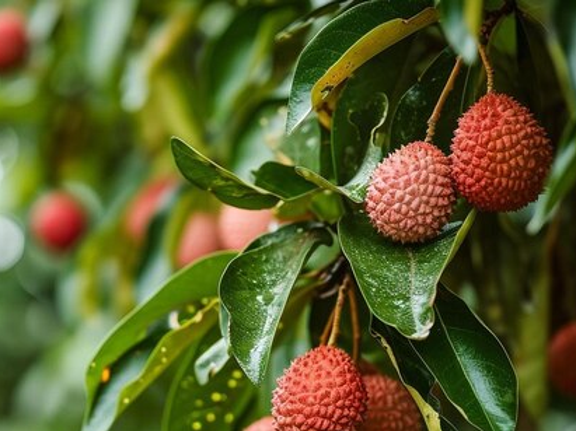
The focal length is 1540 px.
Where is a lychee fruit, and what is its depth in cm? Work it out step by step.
Pixel: (499, 154)
Opposite edges: (495, 94), (505, 210)
Size in the image = sqrt((505 - 495)**2 + (210 - 94)**2) = 116 px
True size ~ 3.5 cm
Depth = focal length * true size / size in the image = 1540 * 3.5 / 116 = 46.5 cm
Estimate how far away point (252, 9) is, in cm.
67.1
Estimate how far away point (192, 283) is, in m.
0.53
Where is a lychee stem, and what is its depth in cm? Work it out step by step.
Pixel: (442, 101)
Opposite edges: (426, 142), (460, 58)
Size in the image = sqrt((460 - 426)**2 + (142 - 58)**2) = 91 px
True size ~ 2.8 cm
Depth = focal length * true size / size in the image = 1540 * 2.8 / 91 = 47.4 cm
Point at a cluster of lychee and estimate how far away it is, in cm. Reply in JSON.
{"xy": [320, 427], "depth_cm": 47.4}
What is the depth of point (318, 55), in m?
0.49
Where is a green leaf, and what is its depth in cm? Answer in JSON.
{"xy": [429, 406], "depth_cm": 47.8}
